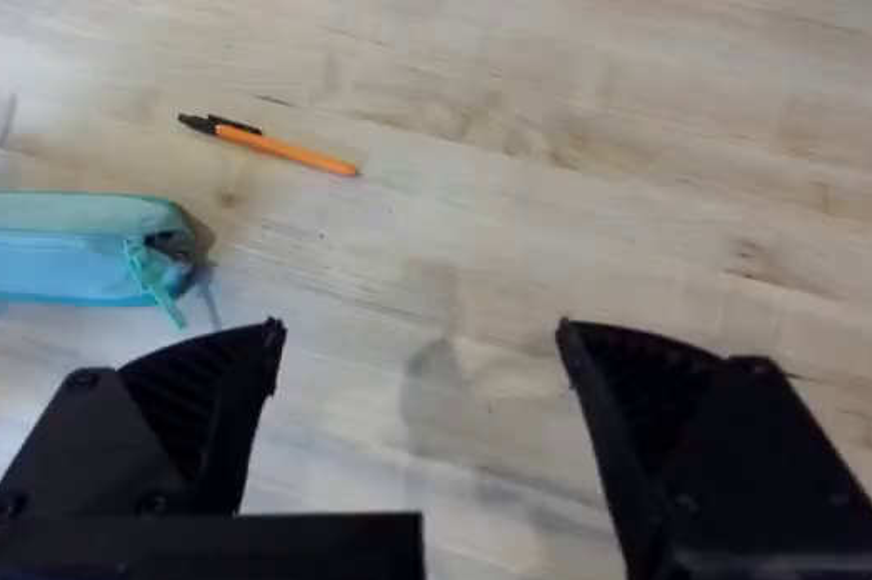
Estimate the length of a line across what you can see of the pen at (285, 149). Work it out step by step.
Actual size ≈ 15.1 cm
Edge pixels: (179, 114), (357, 173)
Size in pixels = √((357 − 179)² + (173 − 114)²) = 188 px
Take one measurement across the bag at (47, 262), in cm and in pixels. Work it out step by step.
Actual size ≈ 7.9 cm
Edge pixels: (42, 301), (58, 193)
Size in pixels = √((58 − 42)² + (301 − 193)²) = 109 px
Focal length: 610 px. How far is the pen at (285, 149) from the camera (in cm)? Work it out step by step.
Depth = focal length × actual size ÷ size in pixels = 610 × 15.1 ÷ 188 = 49.0 cm
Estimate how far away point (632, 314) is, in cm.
42.4
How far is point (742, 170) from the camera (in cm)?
42.8
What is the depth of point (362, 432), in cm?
43.7
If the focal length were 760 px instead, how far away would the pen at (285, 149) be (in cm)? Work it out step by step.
Depth = focal length × actual size ÷ size in pixels = 760 × 15.1 ÷ 188 = 61.0 cm
